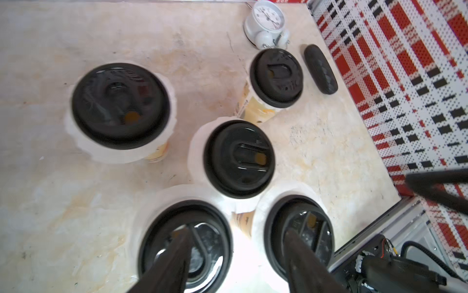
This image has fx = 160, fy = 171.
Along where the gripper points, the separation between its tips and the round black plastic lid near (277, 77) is 19 centimeters.
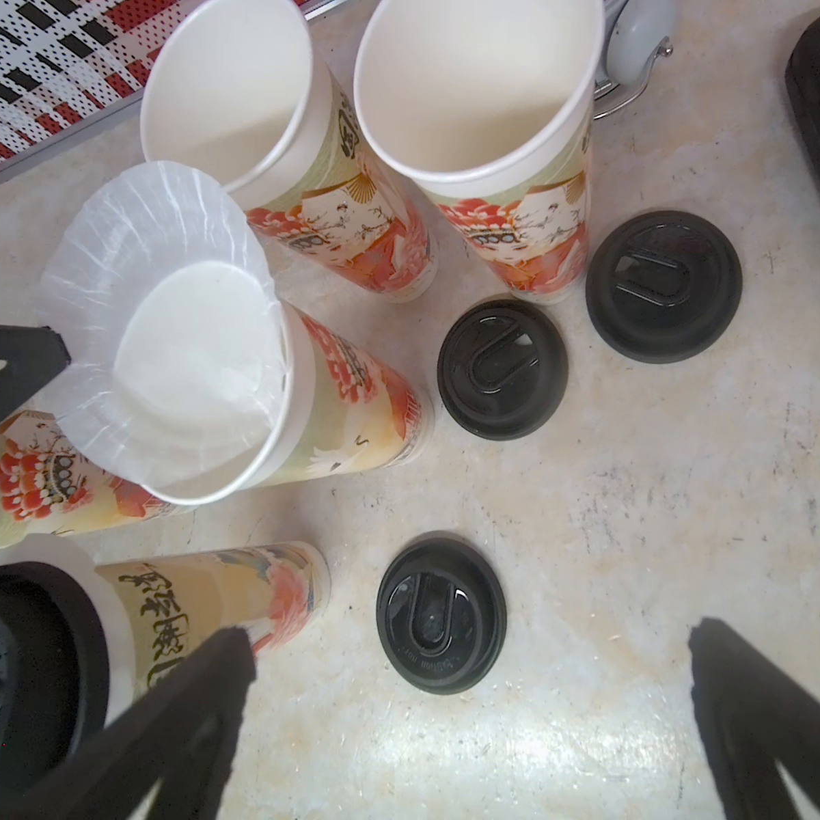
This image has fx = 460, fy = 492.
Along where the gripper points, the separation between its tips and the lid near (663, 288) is 21 centimeters.
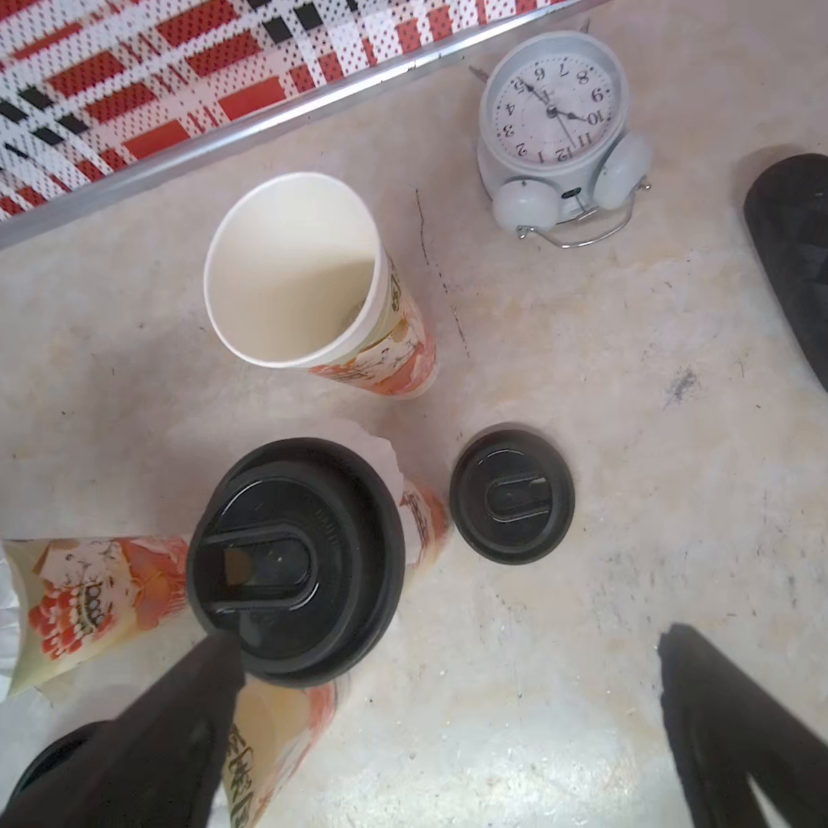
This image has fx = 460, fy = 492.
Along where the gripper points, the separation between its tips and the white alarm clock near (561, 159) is 30 centimeters.
